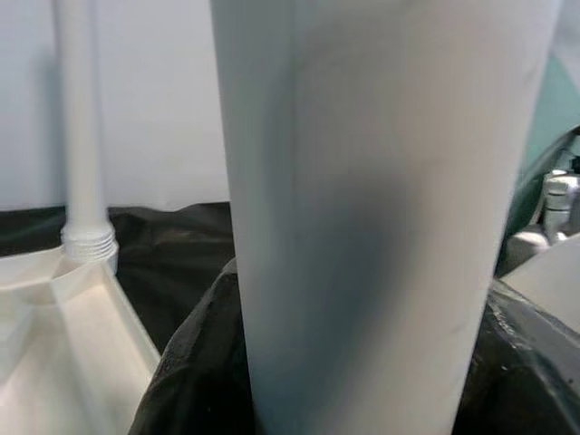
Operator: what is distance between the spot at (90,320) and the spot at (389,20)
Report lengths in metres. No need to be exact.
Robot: 0.40 metres
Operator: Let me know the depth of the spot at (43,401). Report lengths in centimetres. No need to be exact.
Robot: 28 centimetres
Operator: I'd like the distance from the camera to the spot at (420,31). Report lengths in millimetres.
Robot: 46 millimetres
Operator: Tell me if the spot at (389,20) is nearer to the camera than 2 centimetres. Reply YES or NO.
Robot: NO
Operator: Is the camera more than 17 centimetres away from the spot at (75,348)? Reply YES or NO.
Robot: YES
